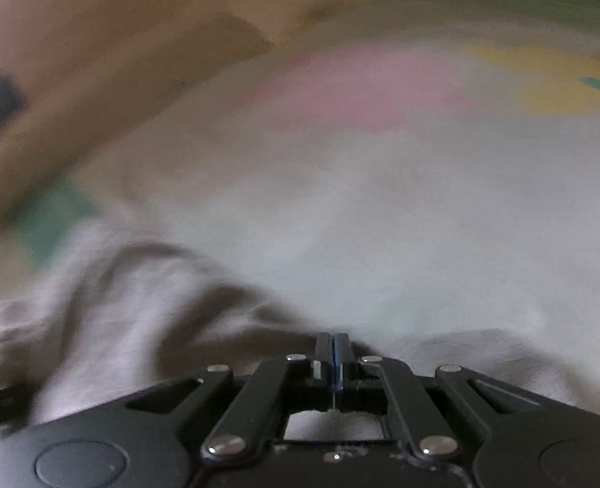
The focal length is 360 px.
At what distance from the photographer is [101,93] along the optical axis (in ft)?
1.519

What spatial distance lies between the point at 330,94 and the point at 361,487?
436 mm

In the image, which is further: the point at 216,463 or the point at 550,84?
the point at 550,84

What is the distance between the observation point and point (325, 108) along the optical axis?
39.7 centimetres

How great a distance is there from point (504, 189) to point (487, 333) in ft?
0.437

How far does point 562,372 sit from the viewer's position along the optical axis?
0.504 feet

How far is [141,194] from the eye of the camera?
0.362 m

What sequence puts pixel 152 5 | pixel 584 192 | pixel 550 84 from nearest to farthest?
pixel 584 192 < pixel 550 84 < pixel 152 5

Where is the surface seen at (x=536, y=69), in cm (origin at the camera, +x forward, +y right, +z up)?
(40.3, 33.7, 26.2)

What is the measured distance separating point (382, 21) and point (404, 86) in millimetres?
357

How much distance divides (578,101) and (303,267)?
0.405 metres

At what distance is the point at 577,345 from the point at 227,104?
0.476 meters

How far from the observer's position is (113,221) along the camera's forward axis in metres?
0.340

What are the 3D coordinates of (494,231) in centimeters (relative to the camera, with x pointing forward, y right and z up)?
(23.1, 13.7, 1.0)

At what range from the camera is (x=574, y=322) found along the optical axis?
0.560 ft

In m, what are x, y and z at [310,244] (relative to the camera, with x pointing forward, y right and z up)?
(0.260, 0.008, 0.000)

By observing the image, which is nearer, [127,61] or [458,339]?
[458,339]

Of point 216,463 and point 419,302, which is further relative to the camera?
point 419,302

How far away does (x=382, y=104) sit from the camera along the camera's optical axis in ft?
1.249

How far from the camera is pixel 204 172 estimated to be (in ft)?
1.180

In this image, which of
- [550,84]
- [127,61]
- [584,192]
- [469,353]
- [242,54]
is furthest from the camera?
[242,54]

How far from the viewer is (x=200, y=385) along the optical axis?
0.264 feet

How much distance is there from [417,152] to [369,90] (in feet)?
0.489
